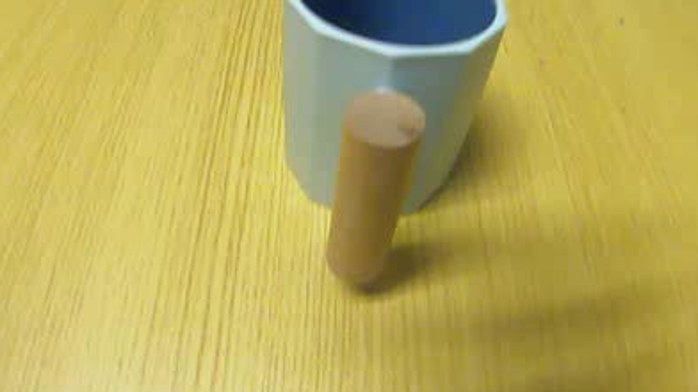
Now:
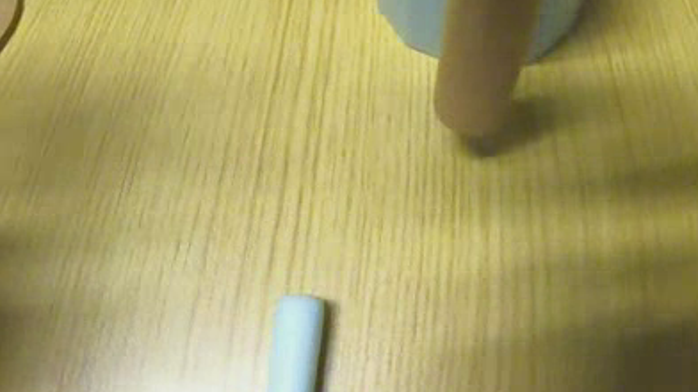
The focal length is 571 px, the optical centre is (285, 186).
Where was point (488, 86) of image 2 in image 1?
[368, 252]
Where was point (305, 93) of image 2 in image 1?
[223, 240]
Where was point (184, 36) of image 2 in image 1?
[121, 182]
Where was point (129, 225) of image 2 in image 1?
[79, 346]
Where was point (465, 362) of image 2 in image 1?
out of view
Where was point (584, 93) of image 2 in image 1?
[455, 237]
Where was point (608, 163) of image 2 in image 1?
[471, 295]
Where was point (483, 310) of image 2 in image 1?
out of view
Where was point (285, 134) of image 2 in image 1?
[206, 275]
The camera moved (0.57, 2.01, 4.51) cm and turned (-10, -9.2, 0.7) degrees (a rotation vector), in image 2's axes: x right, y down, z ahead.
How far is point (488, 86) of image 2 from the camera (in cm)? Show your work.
Same point in image 1: (368, 252)
Lens distortion: too large to triangulate
Depth by eye ≈ 13.8 cm
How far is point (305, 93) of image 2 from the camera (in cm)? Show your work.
Same point in image 1: (223, 240)
Lens distortion: too large to triangulate
Depth by eye ≈ 19.6 cm
